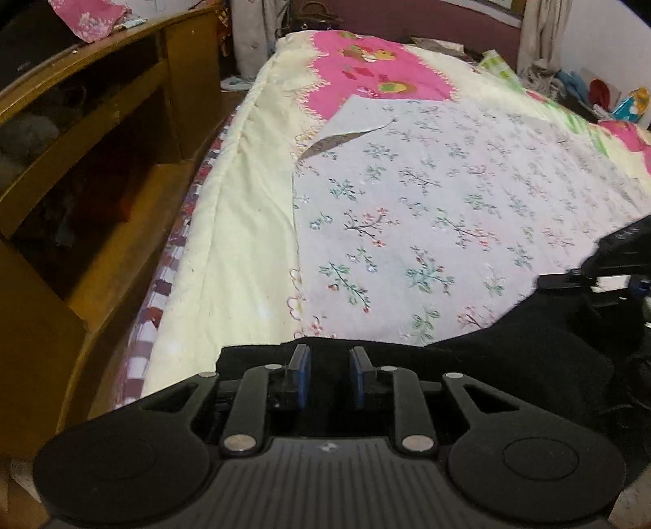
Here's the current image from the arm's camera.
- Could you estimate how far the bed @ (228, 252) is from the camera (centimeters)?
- About 22.1 cm
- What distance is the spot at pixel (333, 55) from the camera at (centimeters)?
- About 58.6 cm
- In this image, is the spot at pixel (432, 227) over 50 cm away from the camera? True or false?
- False
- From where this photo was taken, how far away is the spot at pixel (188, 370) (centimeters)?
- About 15.5 cm
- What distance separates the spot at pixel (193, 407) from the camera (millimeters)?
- About 69 mm
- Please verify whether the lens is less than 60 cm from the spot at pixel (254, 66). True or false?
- False
